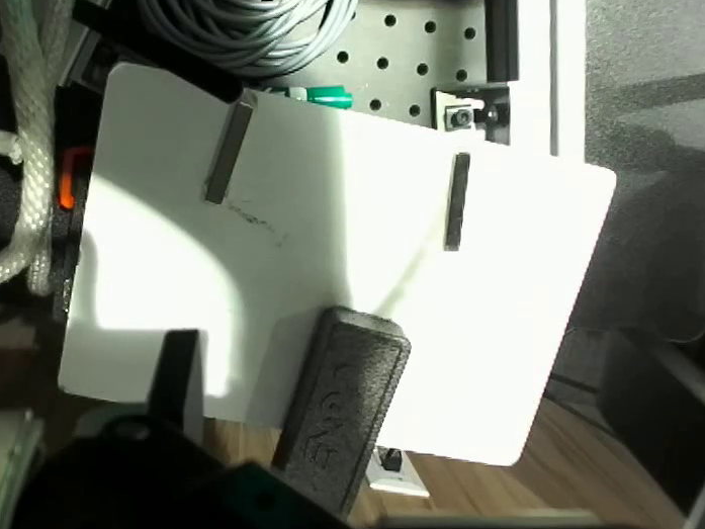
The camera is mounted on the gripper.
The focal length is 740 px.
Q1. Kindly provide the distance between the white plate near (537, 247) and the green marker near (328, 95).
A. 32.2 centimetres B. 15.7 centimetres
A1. B. 15.7 centimetres

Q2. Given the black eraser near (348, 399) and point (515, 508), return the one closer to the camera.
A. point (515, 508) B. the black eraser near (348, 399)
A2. B. the black eraser near (348, 399)

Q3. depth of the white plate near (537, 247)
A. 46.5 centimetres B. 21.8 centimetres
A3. A. 46.5 centimetres

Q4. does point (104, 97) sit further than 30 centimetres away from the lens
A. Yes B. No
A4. A. Yes

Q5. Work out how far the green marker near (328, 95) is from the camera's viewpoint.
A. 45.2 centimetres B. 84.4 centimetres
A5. A. 45.2 centimetres

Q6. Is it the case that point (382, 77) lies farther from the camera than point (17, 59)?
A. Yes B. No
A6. A. Yes

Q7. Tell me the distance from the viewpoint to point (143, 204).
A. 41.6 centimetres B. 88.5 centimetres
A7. A. 41.6 centimetres

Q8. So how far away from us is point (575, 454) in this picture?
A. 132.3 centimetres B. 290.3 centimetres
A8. A. 132.3 centimetres

